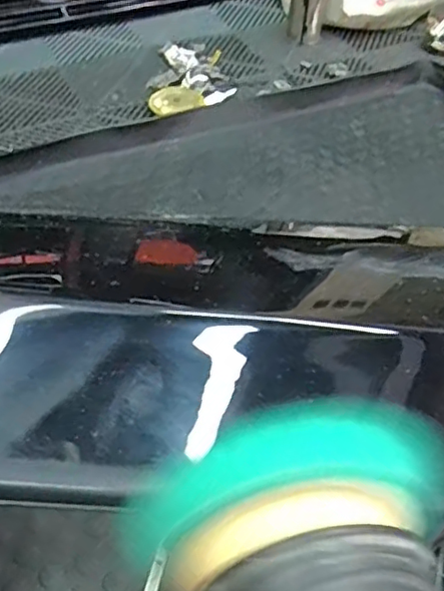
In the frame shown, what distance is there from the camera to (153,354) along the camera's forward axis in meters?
0.216

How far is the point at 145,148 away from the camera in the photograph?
1.028 meters

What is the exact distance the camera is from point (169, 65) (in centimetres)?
121.1

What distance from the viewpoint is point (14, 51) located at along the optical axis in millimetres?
1264

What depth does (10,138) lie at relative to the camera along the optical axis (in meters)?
1.067

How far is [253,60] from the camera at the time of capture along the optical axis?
126.3 cm

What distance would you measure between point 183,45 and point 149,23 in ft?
0.501

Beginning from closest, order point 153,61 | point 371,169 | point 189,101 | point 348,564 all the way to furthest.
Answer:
point 348,564 < point 371,169 < point 189,101 < point 153,61

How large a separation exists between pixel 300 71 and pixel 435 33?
0.305m

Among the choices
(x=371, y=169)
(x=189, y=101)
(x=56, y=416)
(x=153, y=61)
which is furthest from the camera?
(x=153, y=61)

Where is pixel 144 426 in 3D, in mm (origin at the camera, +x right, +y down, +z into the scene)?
(-27, 45, 205)

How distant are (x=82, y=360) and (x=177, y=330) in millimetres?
36

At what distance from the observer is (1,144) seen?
1.056 m

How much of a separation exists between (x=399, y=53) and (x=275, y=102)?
0.371 meters

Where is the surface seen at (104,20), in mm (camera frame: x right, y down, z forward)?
(-252, -587, 1353)

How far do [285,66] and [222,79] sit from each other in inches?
5.69

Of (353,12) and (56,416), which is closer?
(56,416)

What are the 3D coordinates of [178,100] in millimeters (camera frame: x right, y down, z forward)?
(-77, -345, 1112)

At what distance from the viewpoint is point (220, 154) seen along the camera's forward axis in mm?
1039

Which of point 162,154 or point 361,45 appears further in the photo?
point 361,45

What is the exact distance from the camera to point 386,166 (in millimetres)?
1017

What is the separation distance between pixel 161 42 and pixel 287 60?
26.1cm

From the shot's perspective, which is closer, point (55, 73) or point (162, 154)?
point (162, 154)
